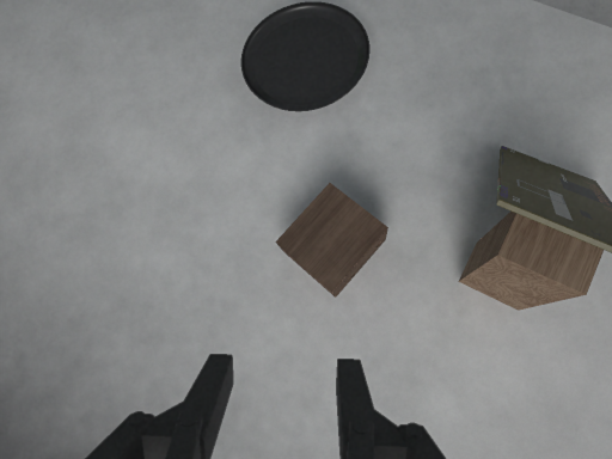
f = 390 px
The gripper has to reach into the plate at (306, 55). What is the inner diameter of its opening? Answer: 151 millimeters
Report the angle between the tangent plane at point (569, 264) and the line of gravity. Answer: 90°
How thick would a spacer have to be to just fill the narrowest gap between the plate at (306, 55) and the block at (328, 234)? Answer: 106 millimeters
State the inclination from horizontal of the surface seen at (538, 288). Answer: 90°
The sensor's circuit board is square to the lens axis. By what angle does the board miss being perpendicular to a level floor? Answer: 71°
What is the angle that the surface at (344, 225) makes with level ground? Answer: 0°
